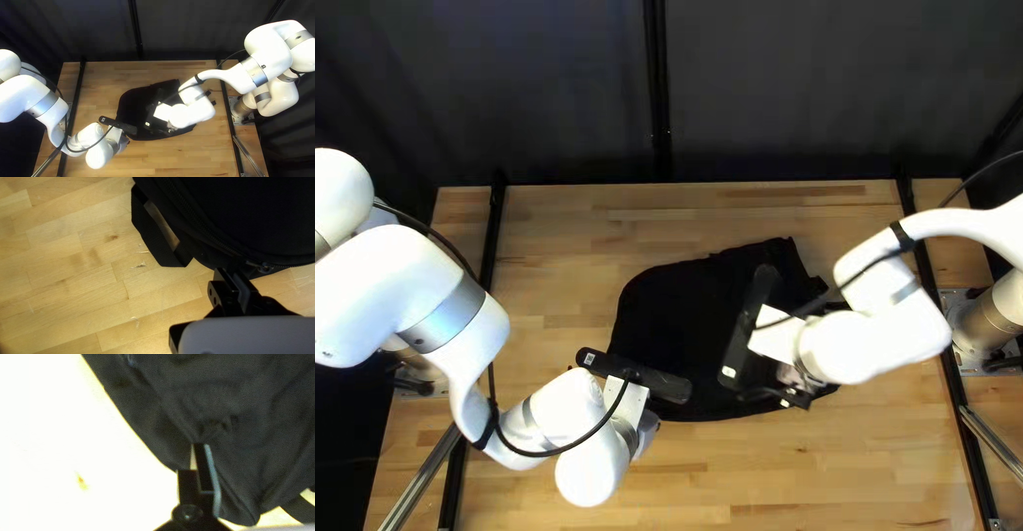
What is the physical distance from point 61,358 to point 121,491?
0.457 feet

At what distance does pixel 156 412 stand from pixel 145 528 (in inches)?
5.46

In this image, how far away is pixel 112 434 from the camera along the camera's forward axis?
0.304m

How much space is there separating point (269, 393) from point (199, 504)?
16.4cm

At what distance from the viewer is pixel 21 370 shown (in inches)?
10.53

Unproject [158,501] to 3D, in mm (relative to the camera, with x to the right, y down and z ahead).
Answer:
(1, 64, 342)

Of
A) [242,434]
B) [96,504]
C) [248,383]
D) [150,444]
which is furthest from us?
[96,504]

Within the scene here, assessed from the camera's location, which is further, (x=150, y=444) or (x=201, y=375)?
(x=150, y=444)

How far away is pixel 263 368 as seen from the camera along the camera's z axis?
0.778 ft

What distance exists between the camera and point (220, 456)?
27.4 centimetres

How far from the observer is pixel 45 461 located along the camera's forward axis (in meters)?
0.298

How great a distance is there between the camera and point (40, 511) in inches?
12.37

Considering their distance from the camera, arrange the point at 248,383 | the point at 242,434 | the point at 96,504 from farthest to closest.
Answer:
the point at 96,504 > the point at 242,434 > the point at 248,383

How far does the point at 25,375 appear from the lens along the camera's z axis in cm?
26.9

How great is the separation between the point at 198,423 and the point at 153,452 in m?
0.055

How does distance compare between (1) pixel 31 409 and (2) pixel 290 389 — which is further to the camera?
(1) pixel 31 409

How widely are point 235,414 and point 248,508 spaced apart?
0.096m

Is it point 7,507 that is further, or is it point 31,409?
point 7,507

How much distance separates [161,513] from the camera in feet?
1.141

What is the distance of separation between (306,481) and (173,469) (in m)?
0.125

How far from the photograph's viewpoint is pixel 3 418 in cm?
27.7

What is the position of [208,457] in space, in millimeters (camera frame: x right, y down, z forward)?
(21, 6, 129)

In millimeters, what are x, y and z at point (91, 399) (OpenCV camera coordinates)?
(-59, -38, 288)
